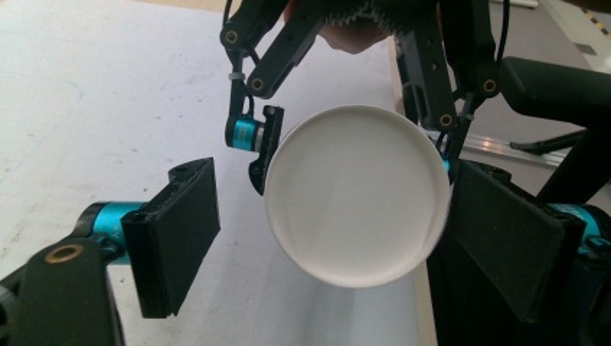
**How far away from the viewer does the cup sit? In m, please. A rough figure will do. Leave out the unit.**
0.10

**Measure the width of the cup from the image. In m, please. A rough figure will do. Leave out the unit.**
0.06

